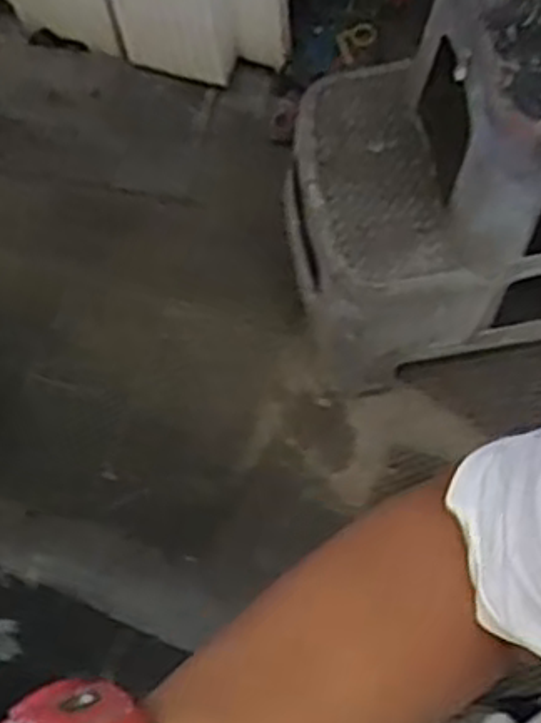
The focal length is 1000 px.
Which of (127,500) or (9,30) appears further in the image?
(9,30)

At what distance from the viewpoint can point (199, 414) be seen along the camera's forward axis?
1664 millimetres

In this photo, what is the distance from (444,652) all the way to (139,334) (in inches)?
58.04

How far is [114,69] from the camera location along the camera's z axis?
1.808m

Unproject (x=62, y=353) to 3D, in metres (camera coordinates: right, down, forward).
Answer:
(-0.378, -0.014, 1.838)

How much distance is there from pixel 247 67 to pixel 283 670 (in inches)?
62.56

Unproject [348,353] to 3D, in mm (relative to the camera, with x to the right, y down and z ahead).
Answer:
(123, -13, 1581)

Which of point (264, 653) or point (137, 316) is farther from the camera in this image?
point (137, 316)

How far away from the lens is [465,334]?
150.5 cm

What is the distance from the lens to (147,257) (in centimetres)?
176.6

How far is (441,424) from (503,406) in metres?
0.102

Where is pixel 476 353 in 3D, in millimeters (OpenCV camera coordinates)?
(321, -13, 1555)

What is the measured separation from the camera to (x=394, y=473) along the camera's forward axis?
158.1 centimetres

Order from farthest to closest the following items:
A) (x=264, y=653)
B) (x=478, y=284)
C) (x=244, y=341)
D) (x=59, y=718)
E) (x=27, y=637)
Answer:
(x=244, y=341) > (x=27, y=637) > (x=478, y=284) > (x=264, y=653) > (x=59, y=718)

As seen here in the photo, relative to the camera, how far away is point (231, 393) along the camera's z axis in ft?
5.485

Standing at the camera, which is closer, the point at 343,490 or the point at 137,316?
the point at 343,490

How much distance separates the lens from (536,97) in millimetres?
1103

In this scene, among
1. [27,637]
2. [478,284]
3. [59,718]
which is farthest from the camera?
[27,637]

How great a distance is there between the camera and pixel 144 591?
5.168 ft

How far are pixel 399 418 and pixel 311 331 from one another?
0.215m

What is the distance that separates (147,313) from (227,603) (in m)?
0.604

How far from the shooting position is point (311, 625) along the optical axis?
1.211ft

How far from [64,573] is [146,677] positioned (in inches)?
8.28
